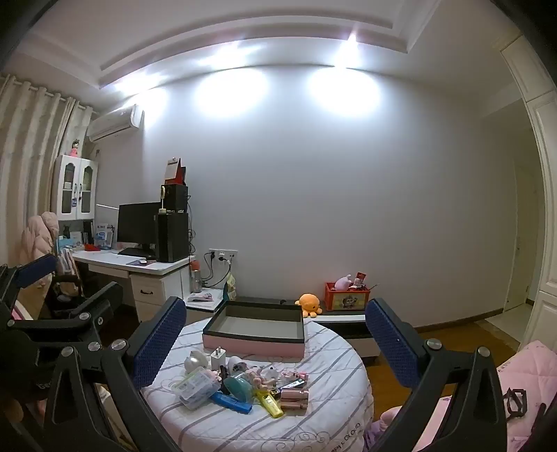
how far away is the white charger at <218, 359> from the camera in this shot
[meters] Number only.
0.43
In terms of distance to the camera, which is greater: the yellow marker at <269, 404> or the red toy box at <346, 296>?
red toy box
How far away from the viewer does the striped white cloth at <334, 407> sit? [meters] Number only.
0.31
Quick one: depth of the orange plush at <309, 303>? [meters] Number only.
1.41
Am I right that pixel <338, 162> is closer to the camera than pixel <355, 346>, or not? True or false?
False.
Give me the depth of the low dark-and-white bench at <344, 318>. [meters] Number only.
1.34
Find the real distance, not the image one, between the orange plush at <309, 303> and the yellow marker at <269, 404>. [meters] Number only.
1.13
